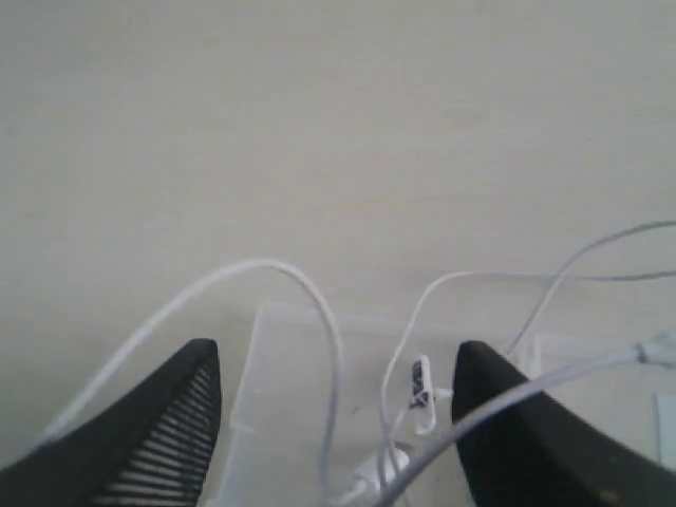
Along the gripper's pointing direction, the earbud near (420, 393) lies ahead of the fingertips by 2 inches.
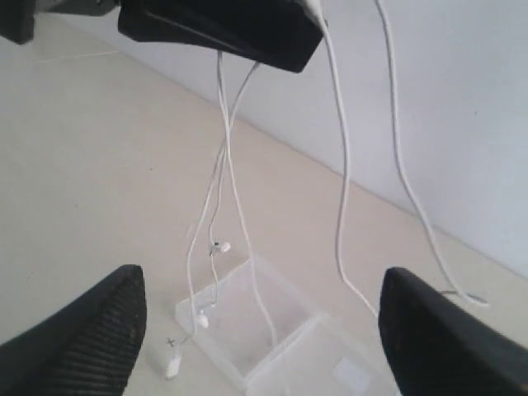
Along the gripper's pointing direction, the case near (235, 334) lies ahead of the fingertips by 8 inches.
